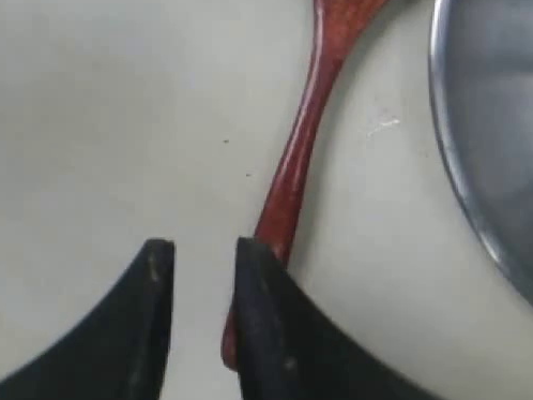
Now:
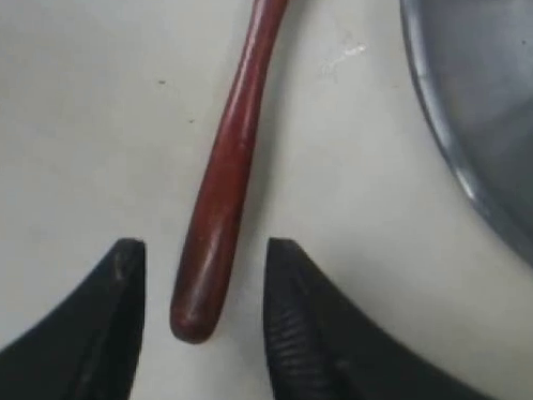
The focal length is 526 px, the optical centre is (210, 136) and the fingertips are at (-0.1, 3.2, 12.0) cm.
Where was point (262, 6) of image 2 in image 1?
[313, 84]
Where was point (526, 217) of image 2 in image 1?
out of view
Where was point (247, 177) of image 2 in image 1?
[295, 225]
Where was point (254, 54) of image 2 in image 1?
[305, 122]
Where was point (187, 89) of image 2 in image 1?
[246, 149]
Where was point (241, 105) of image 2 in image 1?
[292, 164]
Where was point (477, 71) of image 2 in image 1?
[497, 146]
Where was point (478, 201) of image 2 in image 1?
[501, 262]
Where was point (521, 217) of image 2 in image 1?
out of view
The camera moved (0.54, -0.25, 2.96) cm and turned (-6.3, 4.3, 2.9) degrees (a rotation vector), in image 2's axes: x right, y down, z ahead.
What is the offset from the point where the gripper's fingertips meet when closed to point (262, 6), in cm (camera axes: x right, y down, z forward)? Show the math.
Same point in image 1: (313, 84)
Lens distortion: small
With the camera's turn undone = (313, 84) rotated by (6.3, -4.3, -2.9) degrees = (270, 21)
Shift in y = 21 − 6 = 15 px
Pixels from centre = 21 − 136 = -115 px
Depth = (focal length × move down − pixels from centre × move ahead) / shift = (526 × (-0.25) − (-115) × 2.96) / 15 = (-131.5 − (-340.4)) / 15 = 208.9 / 15 = 13.9 cm
Right of the camera = (x − centre x) × depth / focal length = (262 − 210) × 13.9 / 526 = 1.4 cm
Down from the camera = (y − centre y) × depth / focal length = (6 − 136) × 13.9 / 526 = -3.4 cm
From the fingertips = (right, down, depth) − fingertips = (1.4, -3.4, 13.9) − (-0.1, 3.2, 12.0) = (1.5, -6.6, 1.9) cm
Between the fingers? no
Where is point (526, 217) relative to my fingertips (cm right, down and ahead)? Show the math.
Same point in image 1: out of view, so can't triangulate
Depth ≈ 14.3 cm
Right of the camera = (x − centre x) × depth / focal length = (526 − 210) × 14.3 / 526 = 8.6 cm
Down from the camera = (y − centre y) × depth / focal length = (217 − 136) × 14.3 / 526 = 2.2 cm
From the fingertips = (right, down, depth) − fingertips = (8.6, 2.2, 14.3) − (-0.1, 3.2, 12.0) = (8.7, -1.0, 2.3) cm
Between the fingers? no
